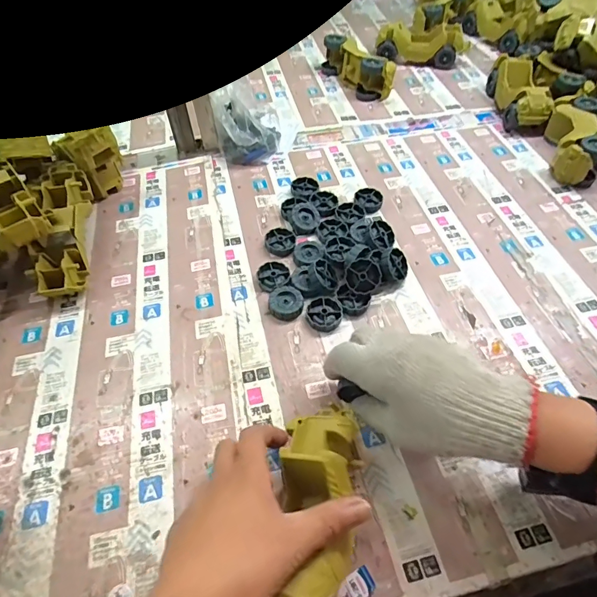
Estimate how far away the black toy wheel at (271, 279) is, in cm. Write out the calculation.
Edges: (258, 285), (288, 268)
True span ≈ 4.0 cm
Span in pixels = √((288 - 258)² + (285 - 268)²) = 34 px
Focal length ≈ 420 px
Depth = focal length · true span / span in pixels = 420 · 4.0 / 34 = 49.4 cm
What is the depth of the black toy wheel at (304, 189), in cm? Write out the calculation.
Edges: (290, 187), (319, 187)
True span ≈ 4.1 cm
Span in pixels = 319 - 290 = 29 px
Depth = focal length · true span / span in pixels = 420 · 4.1 / 29 = 59.4 cm
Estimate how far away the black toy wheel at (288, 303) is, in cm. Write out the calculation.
Edges: (285, 284), (285, 321)
True span ≈ 4.0 cm
Span in pixels = 321 - 284 = 37 px
Depth = focal length · true span / span in pixels = 420 · 4.0 / 37 = 45.4 cm
